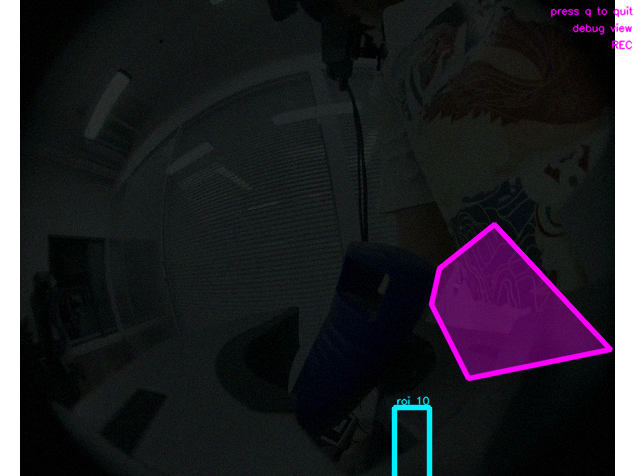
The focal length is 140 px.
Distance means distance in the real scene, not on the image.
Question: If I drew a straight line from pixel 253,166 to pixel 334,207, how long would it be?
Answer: My estimate is 50.0 centimeters.

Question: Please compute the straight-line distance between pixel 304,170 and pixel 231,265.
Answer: They're about 61.2 centimeters apart.

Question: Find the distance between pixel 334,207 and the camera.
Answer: I'd estimate 62.4 centimeters.

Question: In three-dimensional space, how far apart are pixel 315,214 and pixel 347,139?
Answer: Approximately 42.6 centimeters.

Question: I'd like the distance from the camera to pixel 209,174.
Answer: Pixel 209,174 sits about 70.4 centimeters away.

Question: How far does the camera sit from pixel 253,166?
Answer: Around 67.5 centimeters.

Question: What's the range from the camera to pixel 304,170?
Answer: Roughly 64.7 centimeters from the viewpoint.

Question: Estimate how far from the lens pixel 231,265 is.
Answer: I'd estimate 65.8 centimeters.

